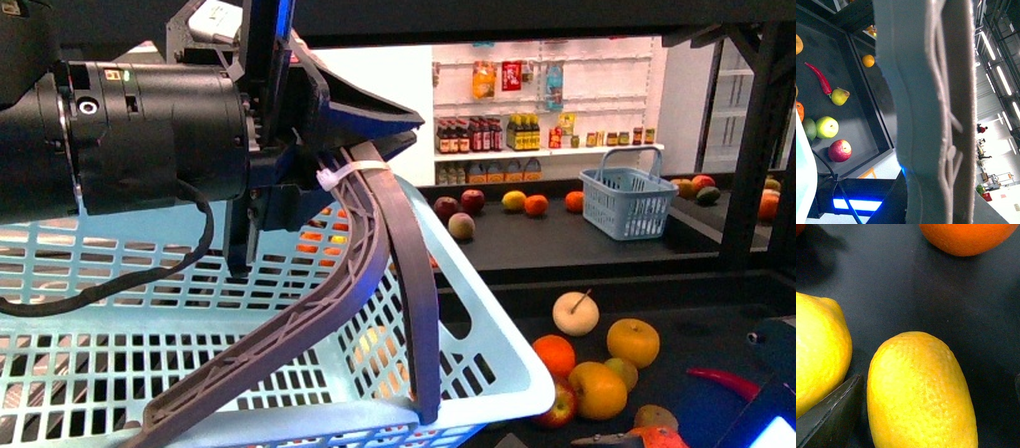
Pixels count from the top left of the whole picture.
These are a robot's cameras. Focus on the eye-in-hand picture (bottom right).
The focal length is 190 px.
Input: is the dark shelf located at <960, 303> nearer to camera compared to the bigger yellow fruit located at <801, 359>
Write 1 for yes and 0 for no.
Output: 0
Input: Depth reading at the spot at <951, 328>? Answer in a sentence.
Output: The photo places the spot at <951, 328> at a depth of 146 millimetres.
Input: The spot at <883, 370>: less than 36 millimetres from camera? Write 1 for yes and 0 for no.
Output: 0
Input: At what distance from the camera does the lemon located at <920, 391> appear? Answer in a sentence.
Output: Along the camera's viewing axis, the lemon located at <920, 391> is 76 millimetres out.
